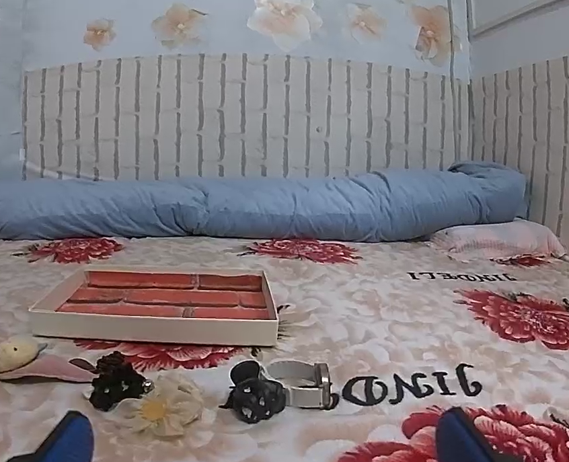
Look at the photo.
What's the straight distance from the surface at <170, 440> over to the surface at <164, 93>? 4.6 ft
What's the straight distance from the surface at <299, 116> over to the surface at <310, 1>? 1.6 ft
What's the straight distance from the surface at <389, 148> over to the surface at <244, 173>? 1.9 ft
What's the distance to the surface at <244, 173> from the camera position? 5.1 ft
From this vantage point, how far off is the surface at <389, 148>? 5.3 ft
